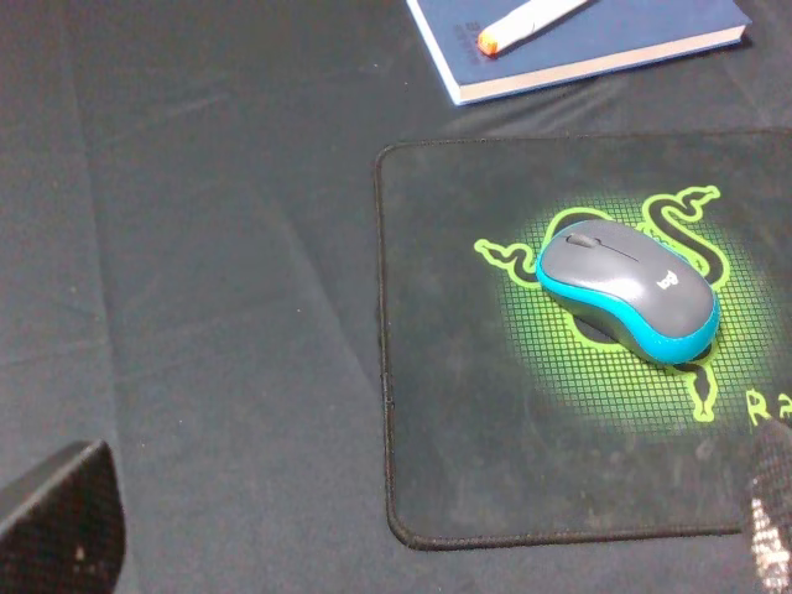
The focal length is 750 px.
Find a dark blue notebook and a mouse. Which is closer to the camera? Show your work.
Dark blue notebook: pixel (611, 36), depth ≈ 49.8 cm
Mouse: pixel (609, 272), depth ≈ 36.9 cm
Compare the depths: 36.9 < 49.8
Answer: mouse
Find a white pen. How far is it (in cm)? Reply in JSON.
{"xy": [490, 37], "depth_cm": 47.6}
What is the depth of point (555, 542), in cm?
33.9
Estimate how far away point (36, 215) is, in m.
0.432
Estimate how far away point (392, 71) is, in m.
0.499
